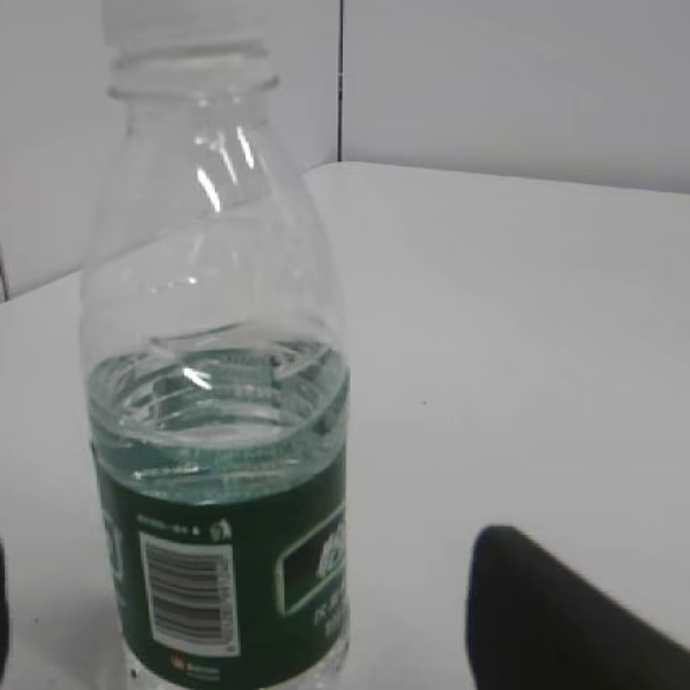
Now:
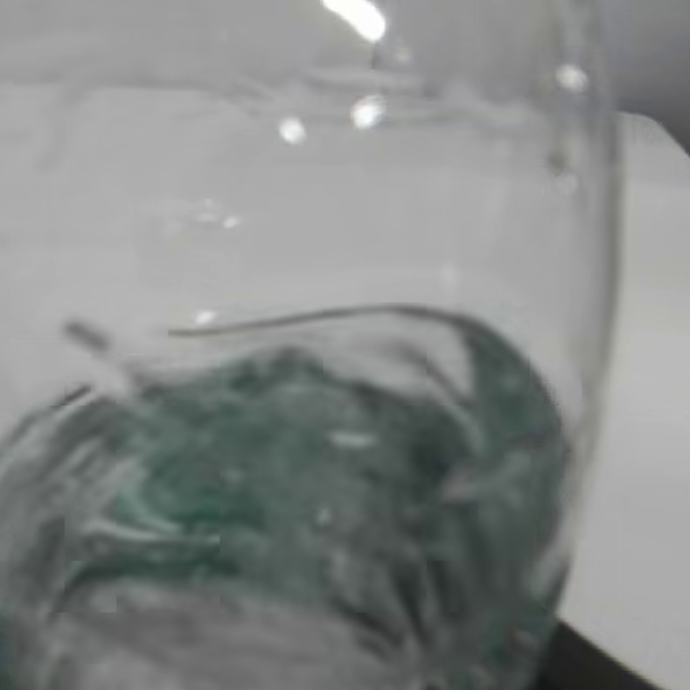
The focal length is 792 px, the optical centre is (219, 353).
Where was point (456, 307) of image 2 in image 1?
out of view
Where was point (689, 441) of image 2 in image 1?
out of view
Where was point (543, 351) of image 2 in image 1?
out of view
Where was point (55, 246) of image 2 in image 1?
[488, 333]
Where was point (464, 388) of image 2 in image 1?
out of view
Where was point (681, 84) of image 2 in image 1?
out of view
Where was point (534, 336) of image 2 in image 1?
out of view
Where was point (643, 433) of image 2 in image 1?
out of view
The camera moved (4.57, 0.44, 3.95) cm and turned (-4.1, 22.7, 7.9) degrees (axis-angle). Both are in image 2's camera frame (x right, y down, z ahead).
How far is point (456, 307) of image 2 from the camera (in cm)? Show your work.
In image 1: out of view, so can't triangulate
Depth ≈ 35.7 cm
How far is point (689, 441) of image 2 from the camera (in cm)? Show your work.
In image 1: out of view, so can't triangulate
Depth ≈ 25.5 cm
